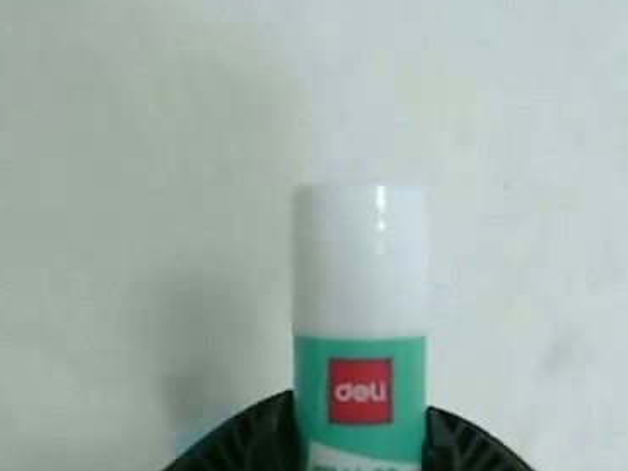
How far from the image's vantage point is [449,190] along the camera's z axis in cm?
18.7

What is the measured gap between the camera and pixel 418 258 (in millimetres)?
127

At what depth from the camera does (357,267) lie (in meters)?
0.123

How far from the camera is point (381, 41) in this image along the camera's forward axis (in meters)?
0.189

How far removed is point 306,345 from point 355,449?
0.062ft

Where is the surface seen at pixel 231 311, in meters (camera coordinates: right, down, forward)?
(-0.020, 0.019, 0.189)

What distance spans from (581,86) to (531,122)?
0.048 feet

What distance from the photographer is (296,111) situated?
190mm

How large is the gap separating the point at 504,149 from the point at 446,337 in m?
0.048

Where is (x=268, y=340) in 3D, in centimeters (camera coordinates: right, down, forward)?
(-1.1, 2.6, 18.8)

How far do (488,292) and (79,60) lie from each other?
0.113 m

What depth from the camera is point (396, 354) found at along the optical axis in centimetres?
12.3

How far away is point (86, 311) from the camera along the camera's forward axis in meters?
0.191

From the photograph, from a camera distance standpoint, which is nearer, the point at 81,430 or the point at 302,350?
the point at 302,350

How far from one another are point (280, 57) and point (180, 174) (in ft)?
0.123

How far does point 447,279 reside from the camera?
0.610 ft

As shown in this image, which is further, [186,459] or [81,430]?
[81,430]

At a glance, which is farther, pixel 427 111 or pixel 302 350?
pixel 427 111

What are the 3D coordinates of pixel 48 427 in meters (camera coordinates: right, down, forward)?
(-0.064, 0.047, 0.191)

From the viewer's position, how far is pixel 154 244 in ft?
0.627

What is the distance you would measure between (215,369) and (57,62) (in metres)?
0.083
